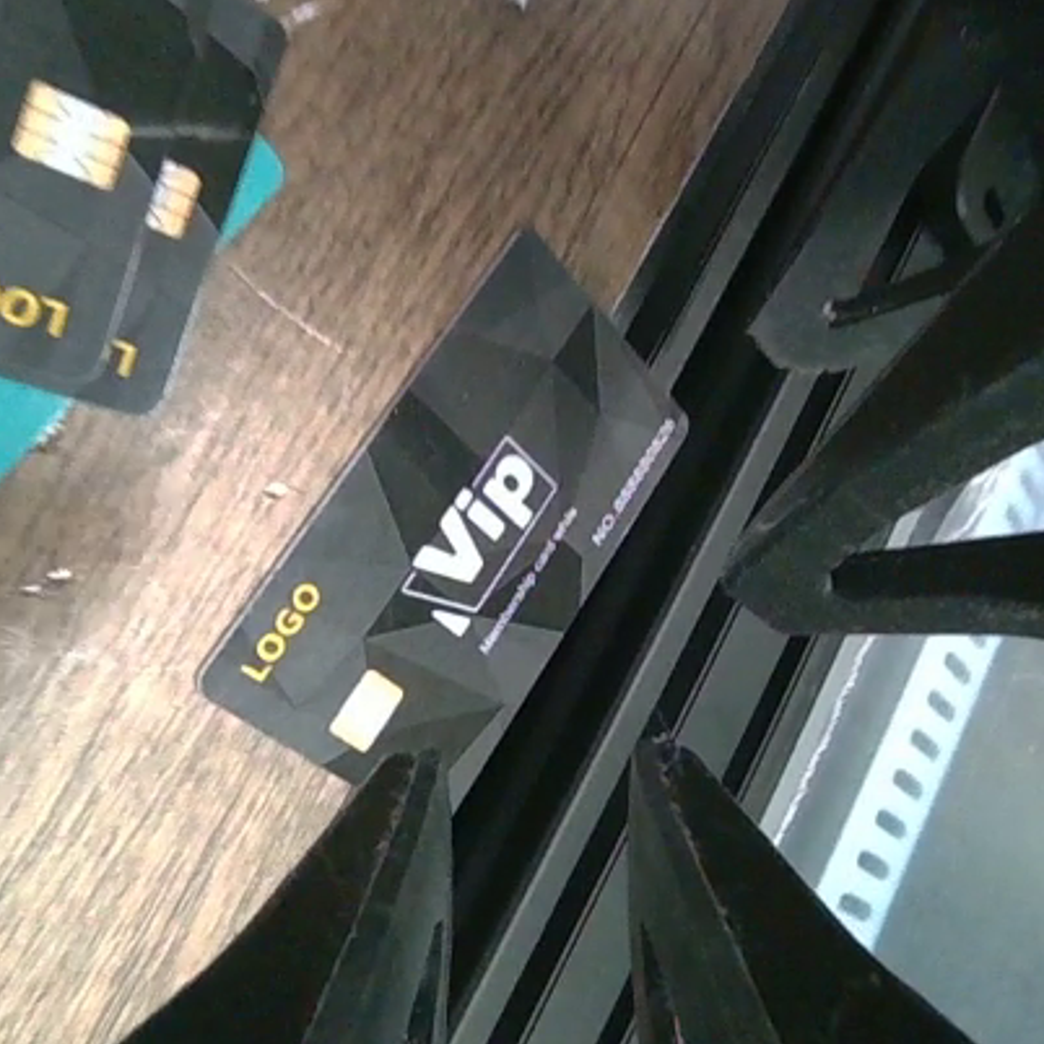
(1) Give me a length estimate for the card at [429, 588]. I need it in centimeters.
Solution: Approximately 8.5 cm.
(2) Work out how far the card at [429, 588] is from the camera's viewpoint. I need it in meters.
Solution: Approximately 0.159 m.
